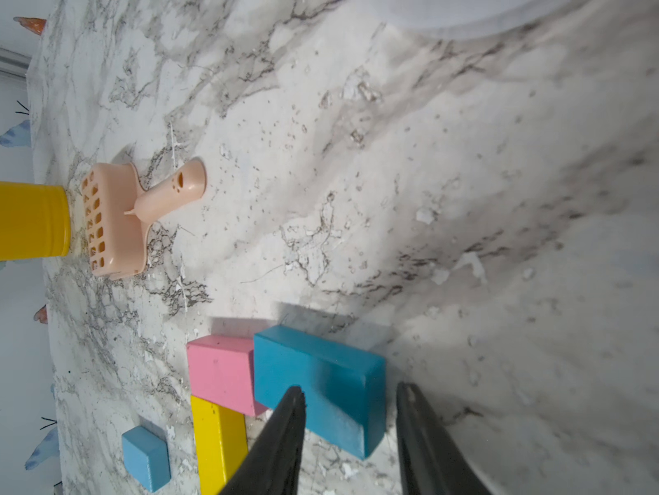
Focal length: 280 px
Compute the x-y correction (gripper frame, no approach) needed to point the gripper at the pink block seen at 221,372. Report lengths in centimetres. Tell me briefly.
The gripper should go 6.4 centimetres left and 3.0 centimetres down.
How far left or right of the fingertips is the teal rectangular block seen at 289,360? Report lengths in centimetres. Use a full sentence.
The lateral move that lines the hand up with the teal rectangular block seen at 289,360 is 2.3 centimetres left.
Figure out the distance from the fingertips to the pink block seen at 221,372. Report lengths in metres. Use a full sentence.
The distance from the fingertips to the pink block seen at 221,372 is 0.080 metres.
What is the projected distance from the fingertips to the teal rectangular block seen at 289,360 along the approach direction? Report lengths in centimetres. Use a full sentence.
The approach depth from the fingertips to the teal rectangular block seen at 289,360 is about 1.8 centimetres.
